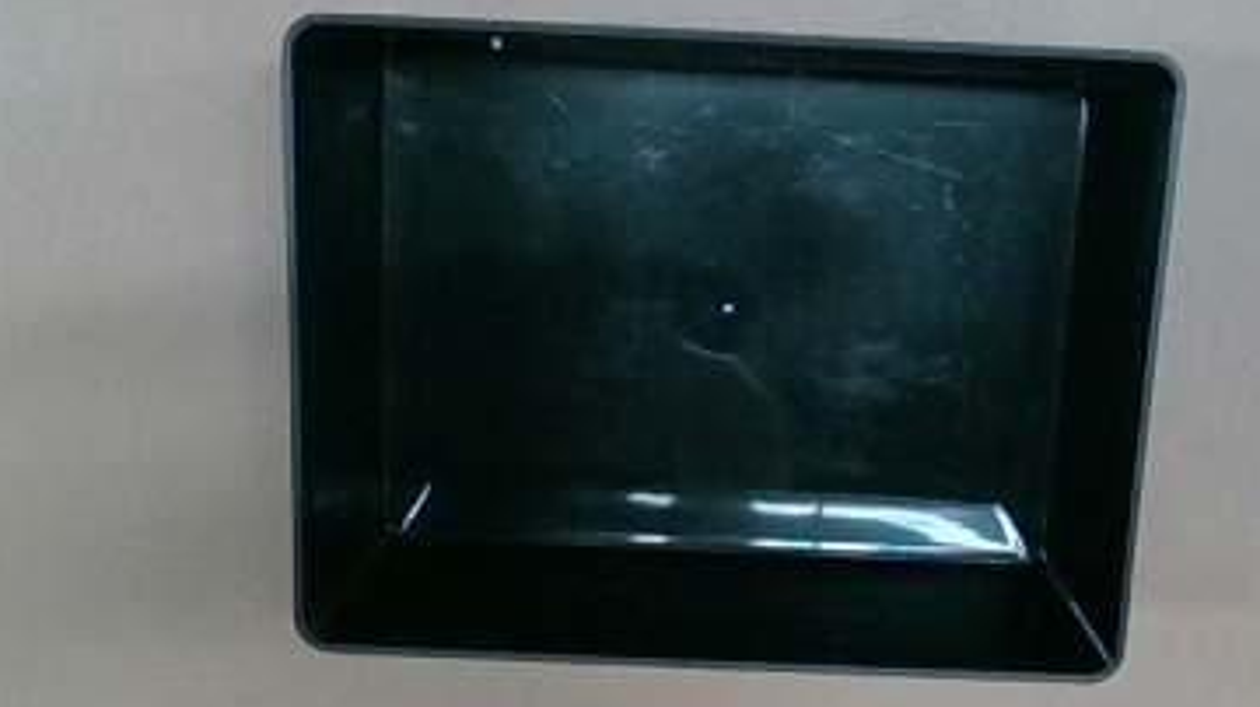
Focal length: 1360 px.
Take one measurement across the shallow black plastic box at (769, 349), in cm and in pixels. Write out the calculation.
Actual span ≈ 32.8 cm
Opposite edges: (294, 330), (1151, 365)
Span in pixels = √((1151 − 294)² + (365 − 330)²) = 858 px
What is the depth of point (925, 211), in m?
0.586
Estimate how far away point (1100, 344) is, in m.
0.559
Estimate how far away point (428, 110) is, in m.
0.577
